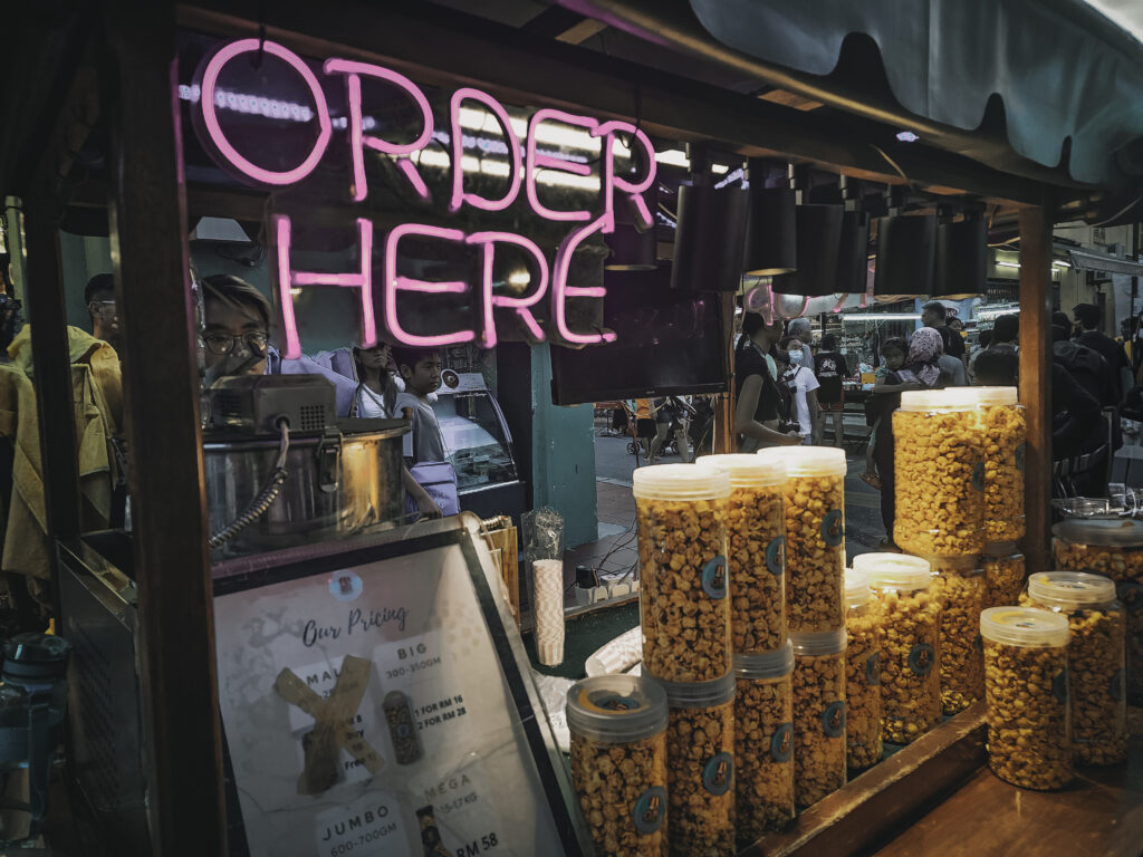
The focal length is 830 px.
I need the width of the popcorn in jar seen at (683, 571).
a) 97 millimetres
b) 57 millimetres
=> a) 97 millimetres
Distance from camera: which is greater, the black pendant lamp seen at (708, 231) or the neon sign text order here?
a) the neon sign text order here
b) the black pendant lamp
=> b) the black pendant lamp
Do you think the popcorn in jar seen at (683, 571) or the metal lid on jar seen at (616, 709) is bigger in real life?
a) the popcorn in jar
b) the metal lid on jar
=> a) the popcorn in jar
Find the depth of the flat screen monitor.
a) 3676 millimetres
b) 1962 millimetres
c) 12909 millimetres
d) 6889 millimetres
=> b) 1962 millimetres
